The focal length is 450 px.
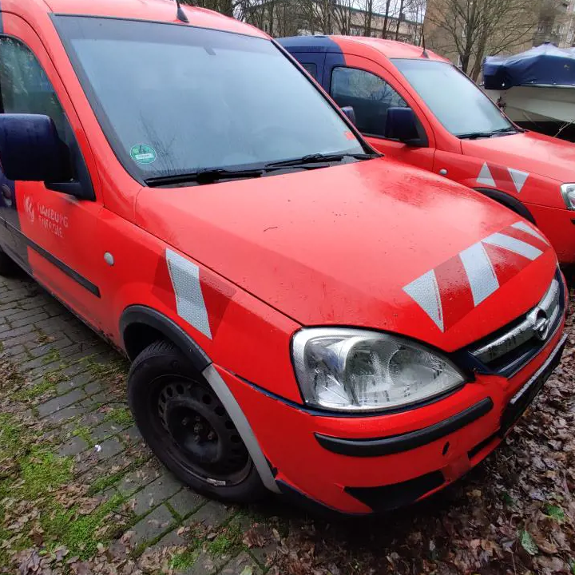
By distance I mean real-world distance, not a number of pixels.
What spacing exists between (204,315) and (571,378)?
248 cm

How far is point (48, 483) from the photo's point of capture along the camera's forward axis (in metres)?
2.08

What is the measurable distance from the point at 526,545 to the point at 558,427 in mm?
842

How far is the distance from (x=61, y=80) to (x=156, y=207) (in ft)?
2.69

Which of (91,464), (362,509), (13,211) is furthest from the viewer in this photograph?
(13,211)

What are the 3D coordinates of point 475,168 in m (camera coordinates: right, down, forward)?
(1.64, -1.04, 3.92)

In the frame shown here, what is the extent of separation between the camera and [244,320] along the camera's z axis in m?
1.45

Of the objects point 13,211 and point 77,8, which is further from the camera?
point 13,211

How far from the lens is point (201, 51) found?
2.43 m

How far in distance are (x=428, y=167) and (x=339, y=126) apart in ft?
5.65

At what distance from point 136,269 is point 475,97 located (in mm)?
4382

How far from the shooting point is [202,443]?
76.9 inches

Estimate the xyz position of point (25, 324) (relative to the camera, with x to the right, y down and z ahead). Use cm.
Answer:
(-205, 29, 347)

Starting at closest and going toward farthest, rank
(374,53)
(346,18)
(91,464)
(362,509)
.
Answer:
1. (362,509)
2. (91,464)
3. (374,53)
4. (346,18)

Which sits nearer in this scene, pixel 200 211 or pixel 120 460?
pixel 200 211

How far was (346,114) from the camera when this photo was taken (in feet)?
11.3

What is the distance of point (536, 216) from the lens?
3.66 m

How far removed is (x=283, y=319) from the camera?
1.38 metres

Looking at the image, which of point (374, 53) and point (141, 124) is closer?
point (141, 124)

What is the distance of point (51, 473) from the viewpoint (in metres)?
2.13

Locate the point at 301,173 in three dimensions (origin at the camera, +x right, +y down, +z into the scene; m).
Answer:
(0.07, -0.56, 2.20)

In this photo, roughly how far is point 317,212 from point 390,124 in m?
2.67

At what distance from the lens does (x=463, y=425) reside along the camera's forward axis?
144 centimetres
